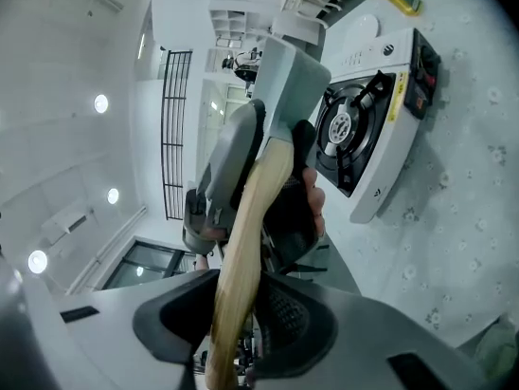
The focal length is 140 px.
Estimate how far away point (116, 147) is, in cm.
352.1
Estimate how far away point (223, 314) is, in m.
0.072
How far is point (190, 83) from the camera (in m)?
3.266
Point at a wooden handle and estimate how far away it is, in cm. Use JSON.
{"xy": [239, 275], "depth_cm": 7.6}
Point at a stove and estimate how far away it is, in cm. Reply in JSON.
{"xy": [361, 135], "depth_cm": 19.2}
